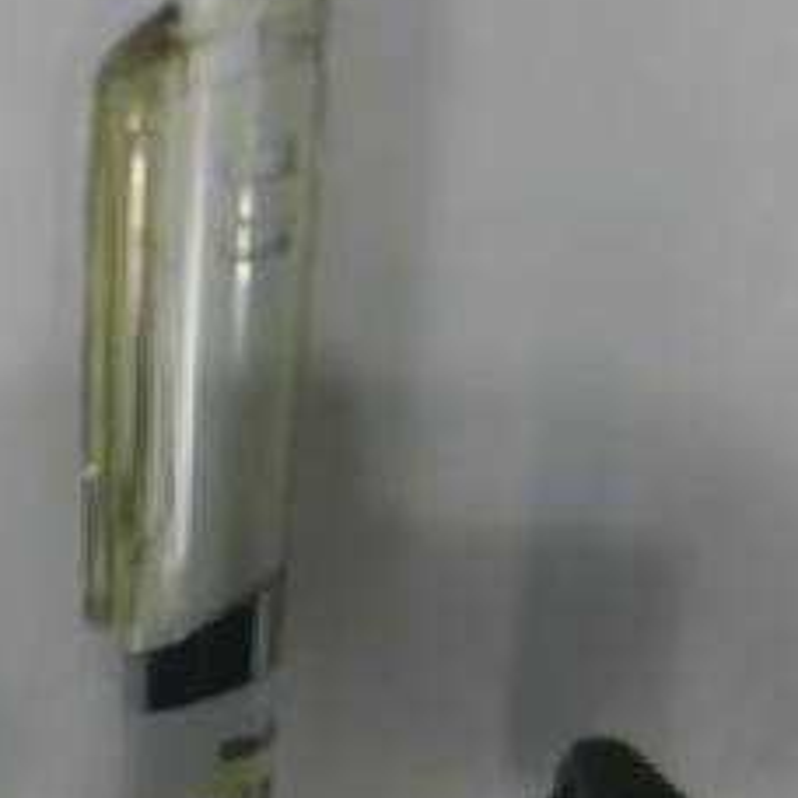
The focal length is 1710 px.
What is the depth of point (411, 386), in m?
0.126
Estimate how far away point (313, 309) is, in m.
0.124
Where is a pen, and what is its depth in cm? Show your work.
Pixel: (208, 99)
Opposite edges: (87, 549), (282, 562)
Size in the image = √((282 - 87)² + (562 - 549)²) = 195 px
Real size ≈ 1.4 cm
Distance from the camera = focal length × real size / size in the image = 1710 × 1.4 / 195 = 12.3 cm
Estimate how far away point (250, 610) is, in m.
0.123
